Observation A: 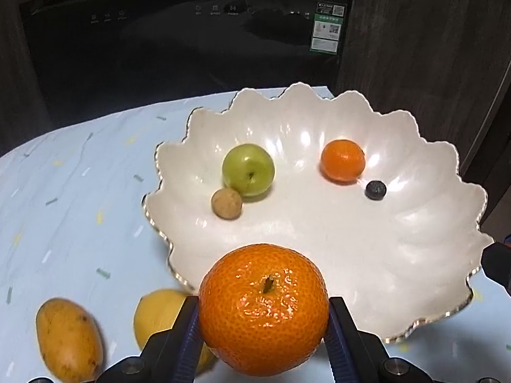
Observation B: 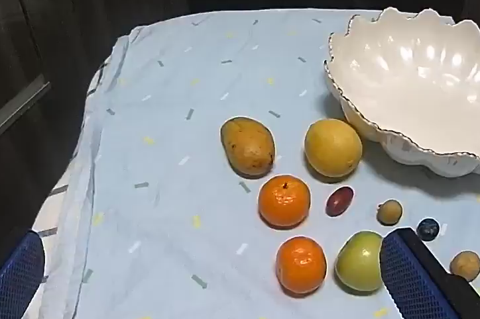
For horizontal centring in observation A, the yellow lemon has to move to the right.
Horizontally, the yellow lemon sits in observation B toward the right.
